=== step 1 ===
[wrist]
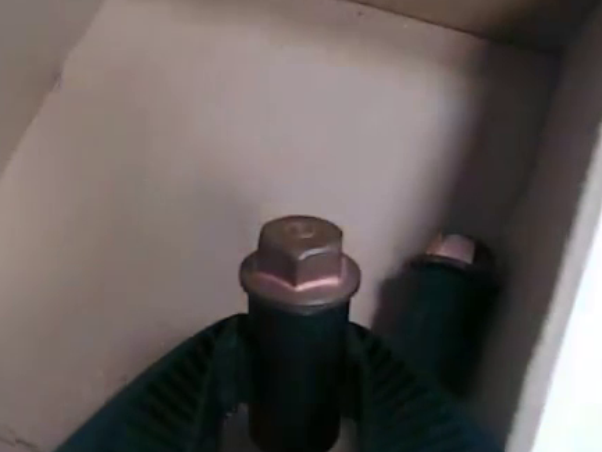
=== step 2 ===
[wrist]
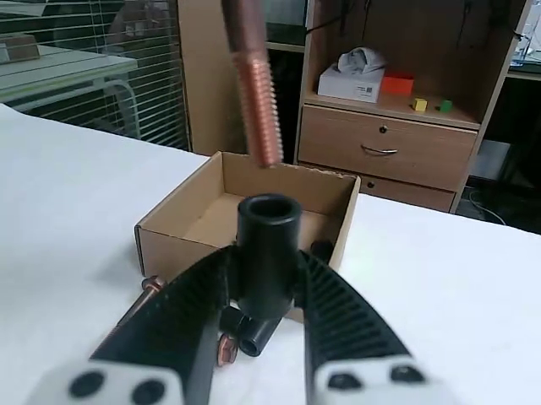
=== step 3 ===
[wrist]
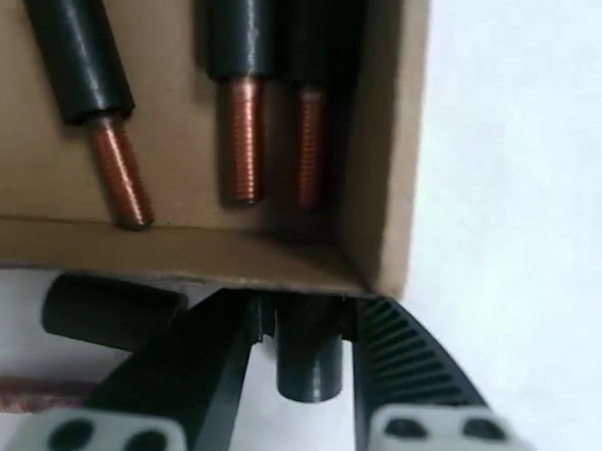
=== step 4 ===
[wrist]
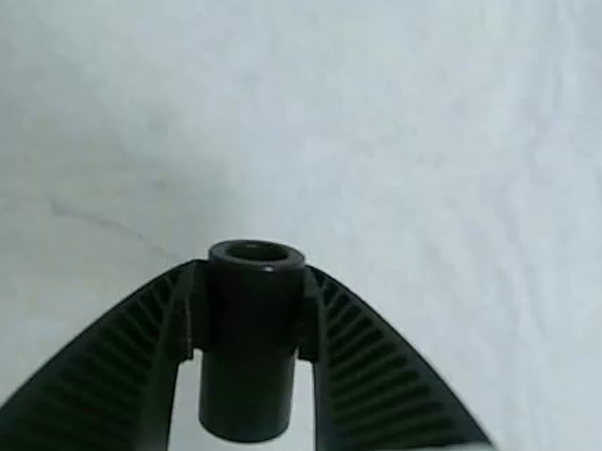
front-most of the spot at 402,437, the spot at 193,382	the spot at 402,437
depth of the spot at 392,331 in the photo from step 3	10.5 cm
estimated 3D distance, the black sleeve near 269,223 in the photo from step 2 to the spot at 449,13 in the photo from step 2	128.6 cm
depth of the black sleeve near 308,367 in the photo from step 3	11.9 cm
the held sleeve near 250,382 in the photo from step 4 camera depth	12.6 cm
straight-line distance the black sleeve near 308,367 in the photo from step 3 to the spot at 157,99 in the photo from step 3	8.0 cm
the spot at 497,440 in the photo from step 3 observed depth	7.3 cm
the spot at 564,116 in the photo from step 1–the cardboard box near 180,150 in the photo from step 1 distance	11.5 cm
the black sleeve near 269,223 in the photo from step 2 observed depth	10.7 cm
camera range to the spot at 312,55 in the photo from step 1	20.9 cm
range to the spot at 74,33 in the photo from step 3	10.5 cm
